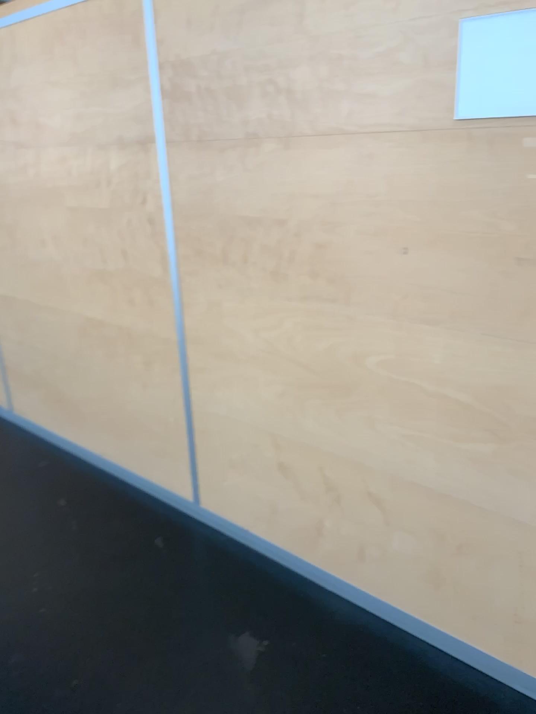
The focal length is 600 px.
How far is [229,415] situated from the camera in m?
2.21

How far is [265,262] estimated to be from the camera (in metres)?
1.89

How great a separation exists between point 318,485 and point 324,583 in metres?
0.39

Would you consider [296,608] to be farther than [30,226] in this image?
No

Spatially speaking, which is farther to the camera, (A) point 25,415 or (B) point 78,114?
(A) point 25,415

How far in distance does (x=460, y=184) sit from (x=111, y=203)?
4.51 ft

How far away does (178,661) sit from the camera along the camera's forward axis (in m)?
1.90

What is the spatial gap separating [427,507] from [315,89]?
122 centimetres

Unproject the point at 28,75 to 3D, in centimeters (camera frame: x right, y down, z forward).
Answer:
(-96, -110, 241)

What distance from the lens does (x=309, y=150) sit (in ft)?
5.48

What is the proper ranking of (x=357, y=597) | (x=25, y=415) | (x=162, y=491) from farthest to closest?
(x=25, y=415), (x=162, y=491), (x=357, y=597)

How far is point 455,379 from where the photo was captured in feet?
5.20

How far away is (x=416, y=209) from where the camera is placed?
59.8 inches

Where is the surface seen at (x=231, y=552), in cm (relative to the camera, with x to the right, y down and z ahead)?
(-14, 81, 238)

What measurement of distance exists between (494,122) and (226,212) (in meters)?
0.88

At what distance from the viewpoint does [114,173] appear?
2223 mm

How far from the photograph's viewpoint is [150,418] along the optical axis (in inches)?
100

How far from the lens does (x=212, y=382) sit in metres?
2.22

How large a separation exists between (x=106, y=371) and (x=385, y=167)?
1610 mm

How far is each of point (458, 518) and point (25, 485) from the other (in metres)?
2.12

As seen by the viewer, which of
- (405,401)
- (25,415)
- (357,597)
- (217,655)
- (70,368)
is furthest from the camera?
(25,415)

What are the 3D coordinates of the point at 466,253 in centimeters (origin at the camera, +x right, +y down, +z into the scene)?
(49, -23, 146)

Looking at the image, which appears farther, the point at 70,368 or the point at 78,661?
the point at 70,368
